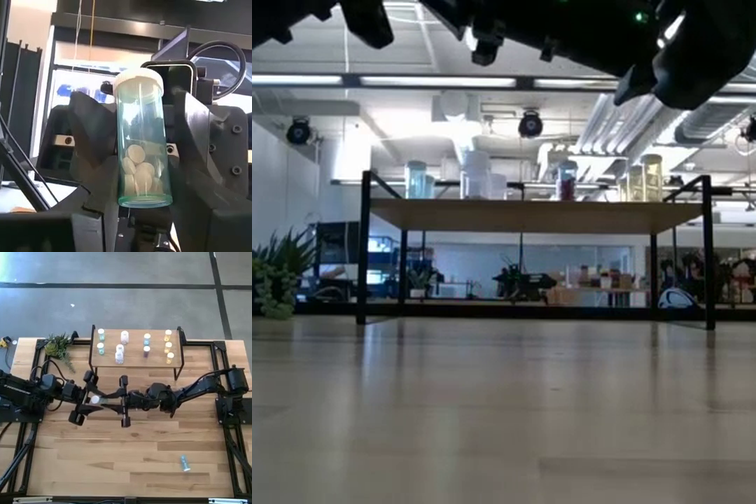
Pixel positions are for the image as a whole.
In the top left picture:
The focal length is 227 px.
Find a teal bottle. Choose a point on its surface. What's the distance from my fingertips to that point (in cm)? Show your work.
Where the fingertips would meet: at (143, 165), depth ≈ 10.9 cm
Teal bottle: at (140, 142), depth ≈ 9.7 cm
Forward = object depth - fingertip depth = 9.7 - 10.9 = -1.2 cm
Right of the fingertips ≈ -0.3 cm
Down from the fingertips ≈ -1.1 cm
Straight-line distance = sqrt(forward^2 + right^2 + down^2) = sqrt((-1.2)^2 + (-0.3)^2 + (-1.1)^2) = 1.7 cm
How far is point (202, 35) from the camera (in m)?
3.310
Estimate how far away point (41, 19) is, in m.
3.243
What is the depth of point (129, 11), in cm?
337.7
